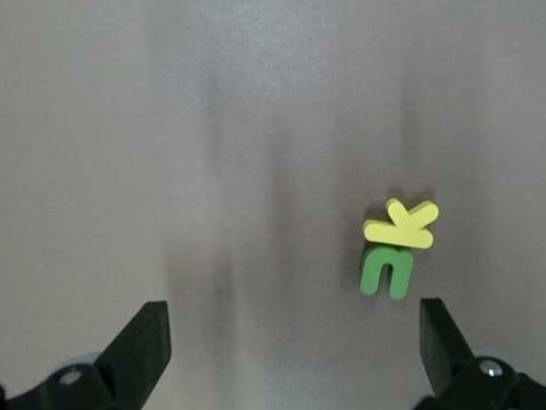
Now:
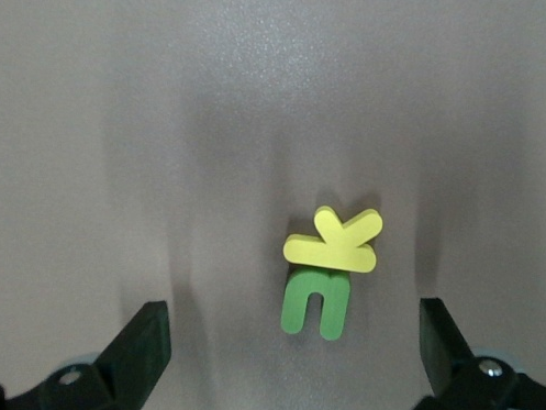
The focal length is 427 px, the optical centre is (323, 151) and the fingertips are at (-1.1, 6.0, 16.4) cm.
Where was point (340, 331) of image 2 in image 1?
[404, 292]
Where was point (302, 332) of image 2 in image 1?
[376, 293]
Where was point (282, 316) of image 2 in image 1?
[361, 281]
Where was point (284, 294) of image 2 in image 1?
[363, 265]
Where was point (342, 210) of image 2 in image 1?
[406, 201]
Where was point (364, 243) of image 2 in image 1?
[424, 226]
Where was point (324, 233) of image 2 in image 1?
[395, 219]
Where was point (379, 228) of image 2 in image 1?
[436, 215]
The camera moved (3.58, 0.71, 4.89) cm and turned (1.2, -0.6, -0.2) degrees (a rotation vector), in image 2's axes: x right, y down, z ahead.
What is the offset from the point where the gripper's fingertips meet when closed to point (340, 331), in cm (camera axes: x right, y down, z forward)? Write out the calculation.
In image 1: (404, 292)
Lens distortion: small
With the camera's turn undone = (404, 292) rotated by (-1.2, 0.6, 0.2) degrees = (409, 303)
Disparity in x = 409 - 340 = 69 px
Pixels from centre = 409 - 323 = 86 px
Depth = (focal length · move right - pixels from centre · move ahead) / disparity = (427 · 3.58 - 86 · 4.89) / 69 = (1528.66 - 420.54) / 69 = 1108.12 / 69 = 16.1 cm
Right of the camera = (x - centre x) · depth / focal length = (340 - 323) · 16.1 / 427 = 0.6 cm
Down from the camera = (y - centre y) · depth / focal length = (331 - 151) · 16.1 / 427 = 6.8 cm
Offset = (right, down, depth) - fingertips = (0.6, 6.8, 16.1) - (-1.1, 6.0, 16.4) = (1.7, 0.8, -0.3) cm
Is that point where the fingertips would close? yes
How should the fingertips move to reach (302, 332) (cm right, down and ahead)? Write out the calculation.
In image 1: (376, 293)
Lens distortion: small
With the camera's turn undone = (376, 293) rotated by (-1.2, 0.6, 0.2) degrees = (380, 303)
Disparity in x = 380 - 302 = 78 px
Pixels from centre = 380 - 323 = 57 px
Depth = (focal length · move right - pixels from centre · move ahead) / disparity = (427 · 3.58 - 57 · 4.89) / 78 = (1528.66 - 278.73) / 78 = 1249.93 / 78 = 16.0 cm
Right of the camera = (x - centre x) · depth / focal length = (302 - 323) · 16.0 / 427 = -0.8 cm
Down from the camera = (y - centre y) · depth / focal length = (332 - 151) · 16.0 / 427 = 6.8 cm
Offset = (right, down, depth) - fingertips = (-0.8, 6.8, 16.0) - (-1.1, 6.0, 16.4) = (0.3, 0.8, -0.4) cm
Is that point where the fingertips would close? yes
